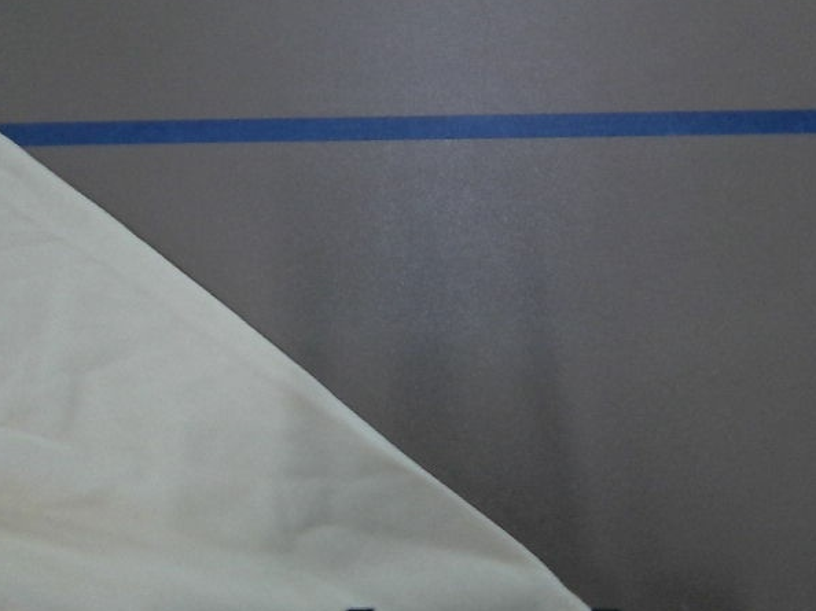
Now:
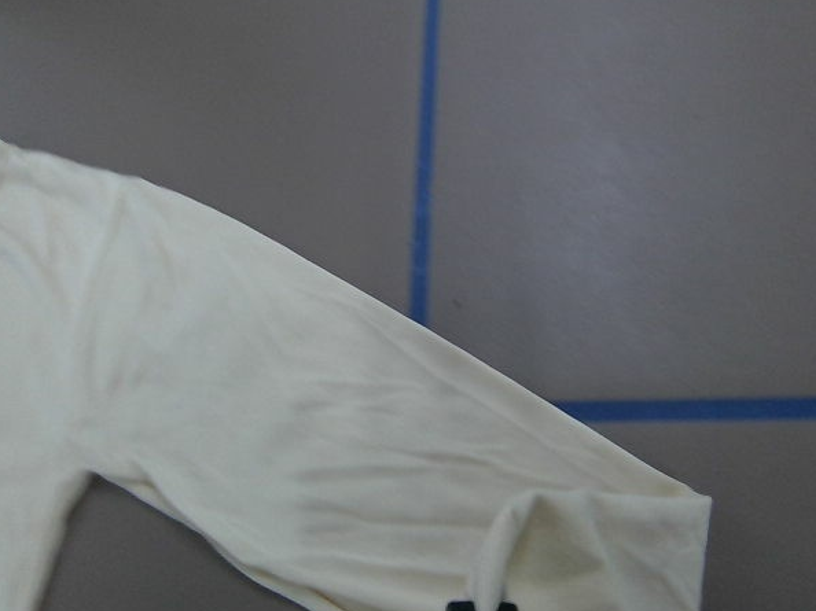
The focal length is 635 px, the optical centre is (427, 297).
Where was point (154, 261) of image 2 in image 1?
out of view
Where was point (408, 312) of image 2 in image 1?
out of view
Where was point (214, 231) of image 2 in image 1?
out of view
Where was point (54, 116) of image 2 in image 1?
out of view
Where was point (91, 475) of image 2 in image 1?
out of view
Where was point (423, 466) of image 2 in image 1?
out of view
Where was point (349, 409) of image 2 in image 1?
out of view
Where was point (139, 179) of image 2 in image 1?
out of view
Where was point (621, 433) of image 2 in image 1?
[73, 161]
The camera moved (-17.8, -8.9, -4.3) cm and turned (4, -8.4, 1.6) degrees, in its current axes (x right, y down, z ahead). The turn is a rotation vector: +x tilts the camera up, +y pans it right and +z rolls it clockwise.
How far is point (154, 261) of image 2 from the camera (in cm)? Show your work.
In image 1: out of view, so can't triangulate
Depth: about 37.4 cm
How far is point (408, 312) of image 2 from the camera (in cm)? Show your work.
In image 1: out of view, so can't triangulate
Depth: about 32.9 cm
